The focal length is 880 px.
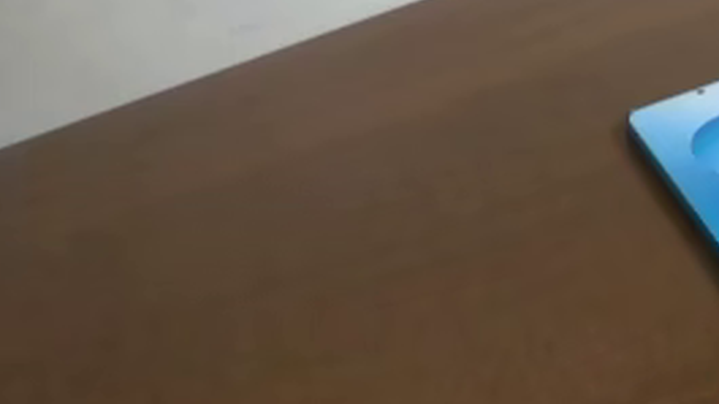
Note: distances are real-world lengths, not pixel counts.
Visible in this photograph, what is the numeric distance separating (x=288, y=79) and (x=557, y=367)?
0.32 m

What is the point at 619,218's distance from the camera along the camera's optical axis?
1.228 feet

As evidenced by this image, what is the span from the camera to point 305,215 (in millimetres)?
453

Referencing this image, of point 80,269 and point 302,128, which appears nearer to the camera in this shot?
point 80,269

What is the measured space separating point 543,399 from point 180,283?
20.1 cm

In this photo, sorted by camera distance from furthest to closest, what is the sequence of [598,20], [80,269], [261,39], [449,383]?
[261,39], [598,20], [80,269], [449,383]

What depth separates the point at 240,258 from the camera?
44.0cm

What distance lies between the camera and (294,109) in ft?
1.81

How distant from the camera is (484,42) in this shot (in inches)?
21.25

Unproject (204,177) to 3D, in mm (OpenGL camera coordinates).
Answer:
(-91, 15, -516)

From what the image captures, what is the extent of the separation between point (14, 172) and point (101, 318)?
22.0cm

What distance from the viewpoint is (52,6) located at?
1.956 feet

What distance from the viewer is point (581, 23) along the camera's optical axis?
0.52 metres

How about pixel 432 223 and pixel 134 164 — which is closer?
pixel 432 223

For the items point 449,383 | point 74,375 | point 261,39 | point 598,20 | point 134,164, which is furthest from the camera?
point 261,39

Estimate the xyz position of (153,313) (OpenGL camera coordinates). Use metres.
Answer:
(-0.099, -0.053, -0.428)

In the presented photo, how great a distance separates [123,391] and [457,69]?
26.5 cm

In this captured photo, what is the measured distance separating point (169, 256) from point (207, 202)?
1.78 inches

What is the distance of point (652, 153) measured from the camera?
1.274ft

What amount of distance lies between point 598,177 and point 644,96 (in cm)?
6.7

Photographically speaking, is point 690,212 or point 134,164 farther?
point 134,164

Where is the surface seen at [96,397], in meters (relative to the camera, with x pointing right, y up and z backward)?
(-0.115, -0.085, -0.392)

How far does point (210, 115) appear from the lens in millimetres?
582
